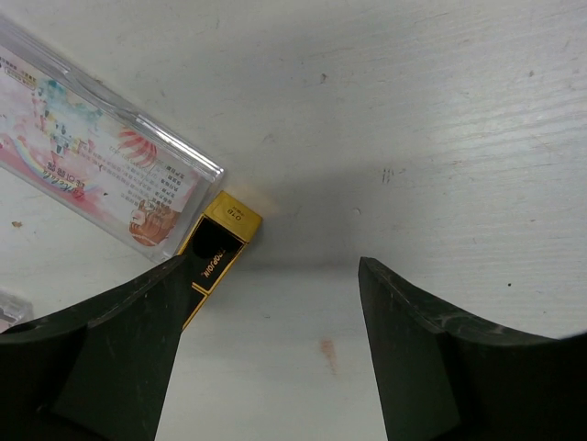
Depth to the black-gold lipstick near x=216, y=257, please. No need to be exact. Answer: 15 cm
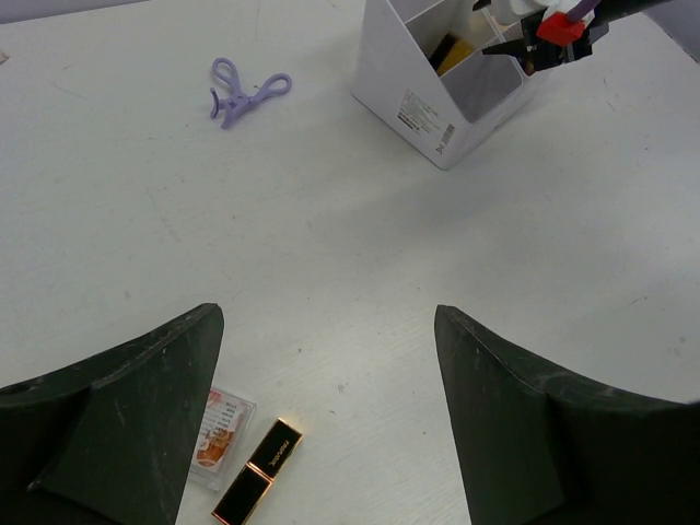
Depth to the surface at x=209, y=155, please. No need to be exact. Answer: 42 cm
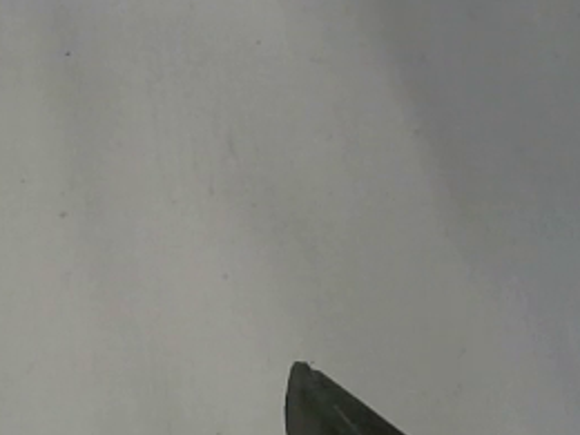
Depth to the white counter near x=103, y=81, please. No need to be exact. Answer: 39 cm
